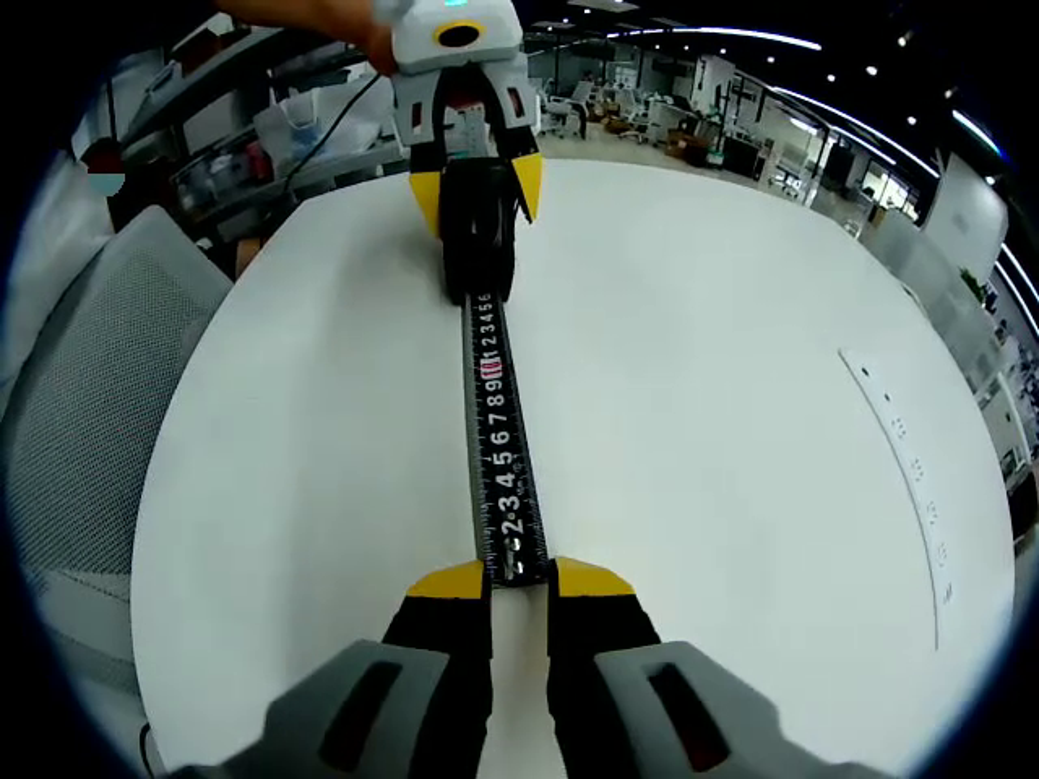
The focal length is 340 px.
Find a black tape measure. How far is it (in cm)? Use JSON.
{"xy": [507, 515], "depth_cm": 12.2}
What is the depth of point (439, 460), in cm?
15.4
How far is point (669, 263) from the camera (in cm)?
26.1
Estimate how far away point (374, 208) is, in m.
0.332
